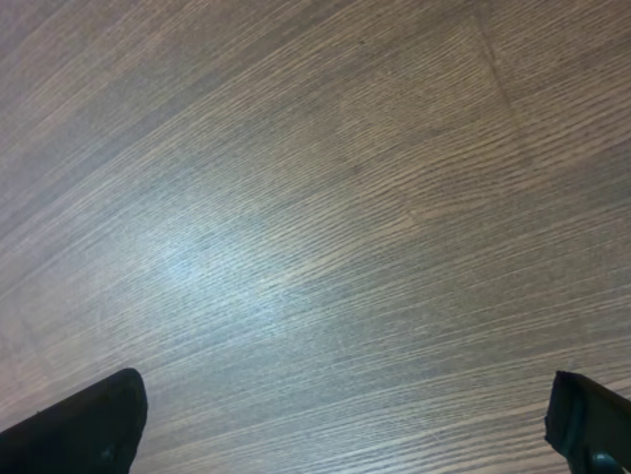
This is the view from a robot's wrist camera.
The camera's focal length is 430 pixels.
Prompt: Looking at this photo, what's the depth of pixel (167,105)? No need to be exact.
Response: About 329 mm from the camera.

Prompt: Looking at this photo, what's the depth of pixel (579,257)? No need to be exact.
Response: About 223 mm from the camera.

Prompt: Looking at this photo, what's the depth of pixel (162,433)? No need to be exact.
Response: About 355 mm from the camera.

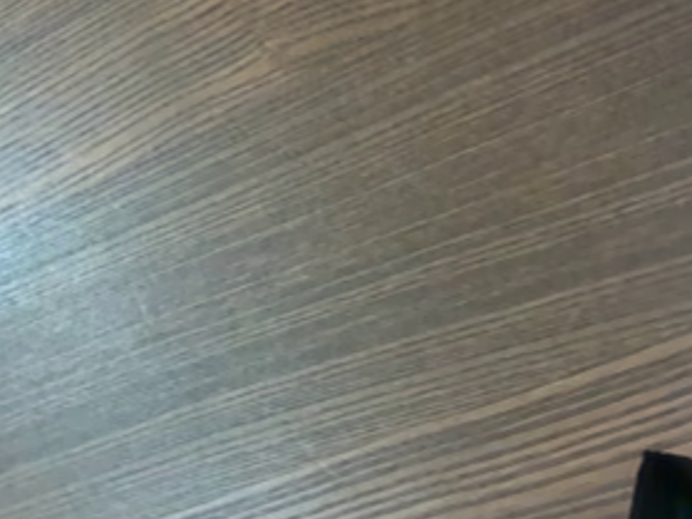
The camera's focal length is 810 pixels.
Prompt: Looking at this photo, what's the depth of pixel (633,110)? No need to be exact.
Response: About 236 mm from the camera.

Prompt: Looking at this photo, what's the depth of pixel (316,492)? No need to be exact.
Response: About 279 mm from the camera.

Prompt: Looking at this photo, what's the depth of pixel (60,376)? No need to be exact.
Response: About 285 mm from the camera.

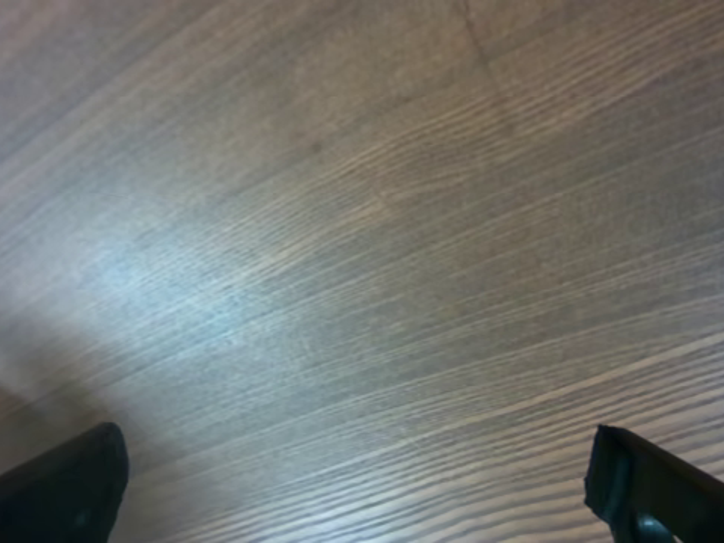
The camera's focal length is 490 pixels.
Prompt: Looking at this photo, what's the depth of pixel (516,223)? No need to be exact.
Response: About 247 mm from the camera.

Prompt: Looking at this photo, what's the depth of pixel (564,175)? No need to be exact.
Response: About 238 mm from the camera.

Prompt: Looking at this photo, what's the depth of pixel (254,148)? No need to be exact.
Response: About 280 mm from the camera.

